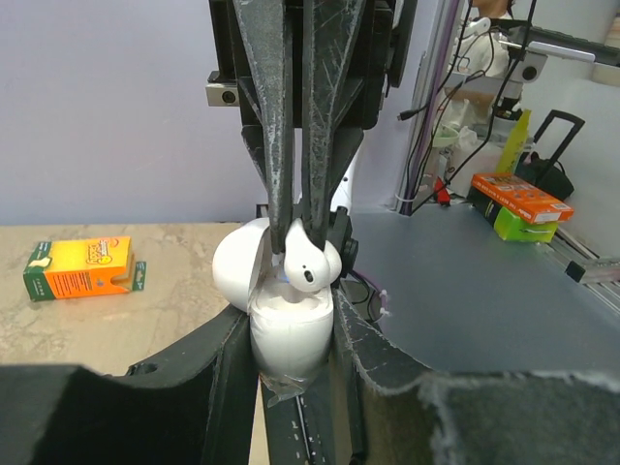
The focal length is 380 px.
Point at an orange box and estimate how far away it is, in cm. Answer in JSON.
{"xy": [524, 199], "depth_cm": 72.4}
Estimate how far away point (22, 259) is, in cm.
54.8
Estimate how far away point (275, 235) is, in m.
0.11
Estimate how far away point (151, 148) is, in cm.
64.8
